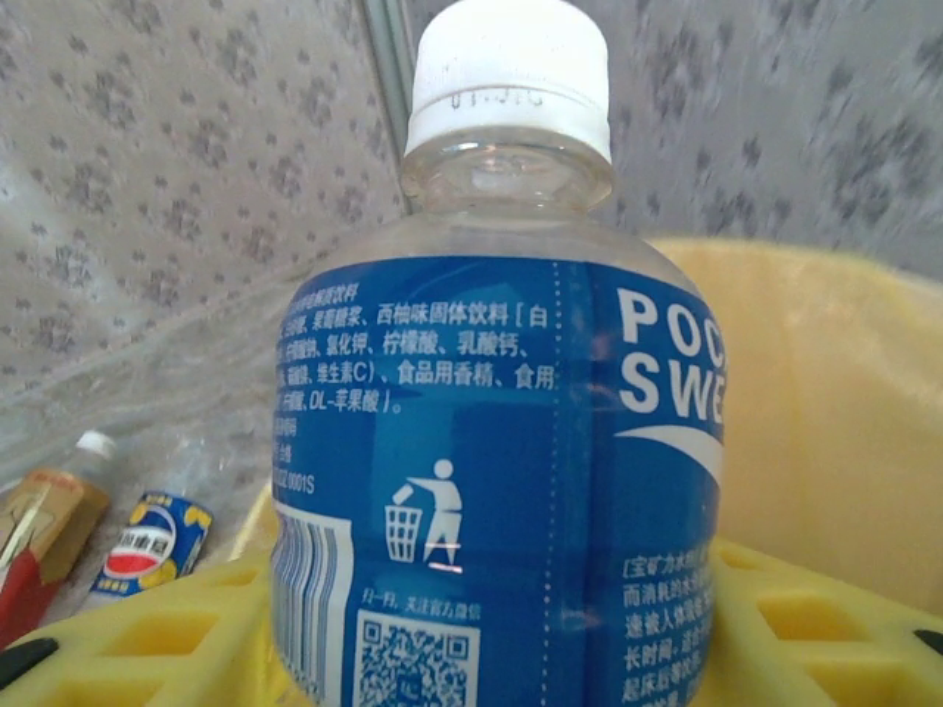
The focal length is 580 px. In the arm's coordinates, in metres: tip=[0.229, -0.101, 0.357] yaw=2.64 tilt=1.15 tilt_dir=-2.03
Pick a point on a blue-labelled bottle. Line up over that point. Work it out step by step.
Blue-labelled bottle: at (486, 442)
Spot straight below the gripper: (479, 571)
Gap right in the picture ≈ 0.006 m
Gap up in the picture ≈ -0.002 m
Picture right, in the arm's axes = (cos(yaw), sin(yaw)) = (cos(2.64), sin(2.64)) = (-0.877, 0.481)
Picture up, in the arm's axes = (-sin(yaw), cos(yaw)) = (-0.481, -0.877)
Move = gap right * picture right + gap up * picture up = 0.006 * (-0.877, 0.481) + (-0.002) * (-0.481, -0.877) = (-0.004, 0.005) m
Target = tip + move = (0.229, -0.101) + (-0.004, 0.005) = (0.225, -0.096) m
Distance to move = sqrt((-0.004)^2 + 0.005^2) = 0.006 m
Lined up already (within 0.02 m)? 0.006 < 0.02, so yes
